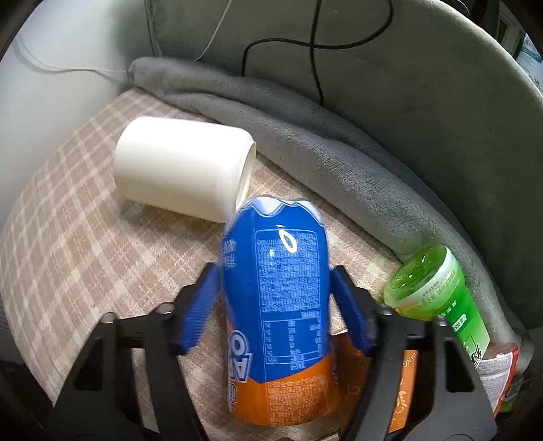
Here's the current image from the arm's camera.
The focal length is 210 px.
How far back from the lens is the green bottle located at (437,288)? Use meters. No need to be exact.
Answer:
The green bottle located at (437,288) sits about 0.10m away.
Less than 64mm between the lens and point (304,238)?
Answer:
No.
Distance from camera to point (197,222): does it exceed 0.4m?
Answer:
No.
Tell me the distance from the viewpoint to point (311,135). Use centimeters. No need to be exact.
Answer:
Roughly 17cm from the viewpoint.
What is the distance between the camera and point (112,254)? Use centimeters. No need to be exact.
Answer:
Approximately 15cm.
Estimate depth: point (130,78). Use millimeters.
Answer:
254mm, roughly.
